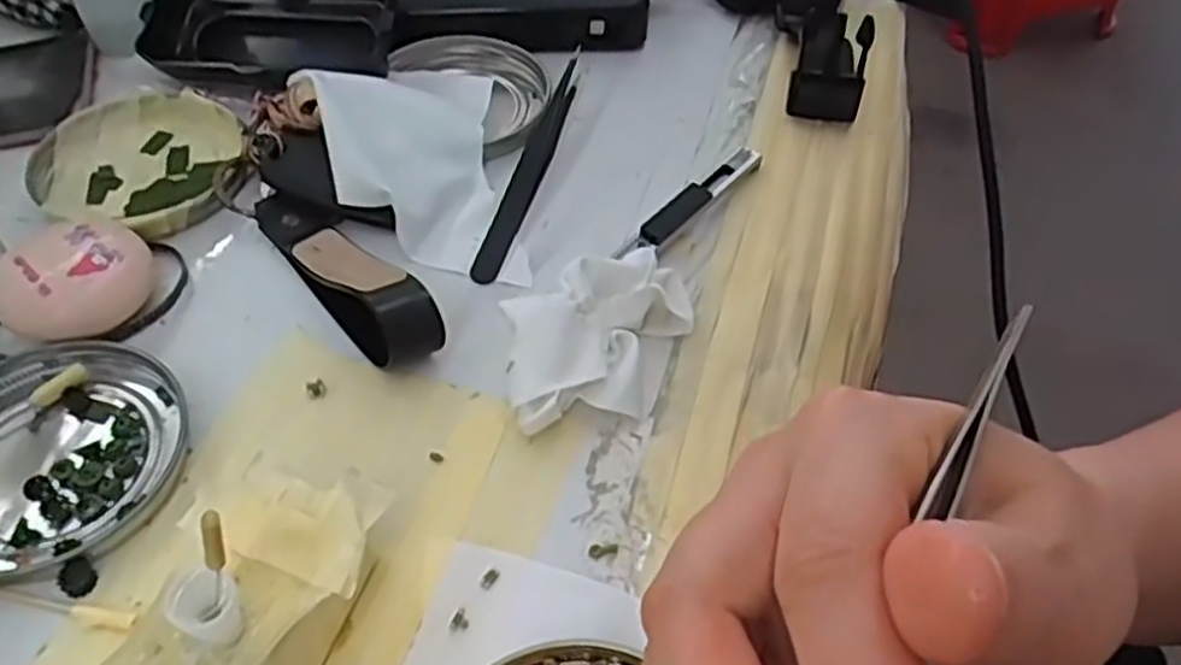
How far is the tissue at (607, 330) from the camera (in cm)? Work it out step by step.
Opposite edges: (509, 355), (693, 325)
Physical span ≈ 6.1 cm
Span in the image = √((693 − 509)² + (355 − 325)²) = 186 px
Focal length ≈ 860 px
Distance = focal length × physical span / span in the image = 860 × 6.1 / 186 = 28.2 cm
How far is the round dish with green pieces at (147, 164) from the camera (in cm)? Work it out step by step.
Opposite edges: (31, 155), (240, 155)
Physical span ≈ 8.3 cm
Span in the image = 240 − 31 = 209 px
Distance = focal length × physical span / span in the image = 860 × 8.3 / 209 = 34.2 cm
